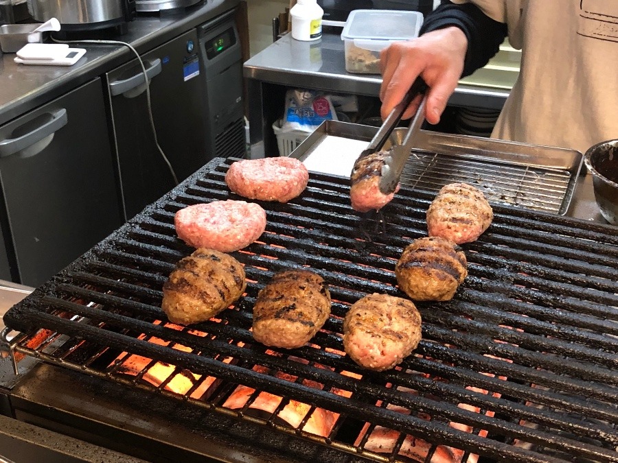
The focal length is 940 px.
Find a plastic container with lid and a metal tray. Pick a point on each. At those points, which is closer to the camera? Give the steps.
Plastic container with lid: pixel (375, 36), depth ≈ 176.9 cm
Metal tray: pixel (456, 164), depth ≈ 128.7 cm
Compare the depths: 128.7 < 176.9
Closer to the camera: metal tray
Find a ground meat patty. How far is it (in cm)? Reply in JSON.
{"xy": [220, 225], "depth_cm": 109.6}
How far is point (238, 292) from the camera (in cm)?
100.9
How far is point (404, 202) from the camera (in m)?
1.17
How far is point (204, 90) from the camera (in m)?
2.09
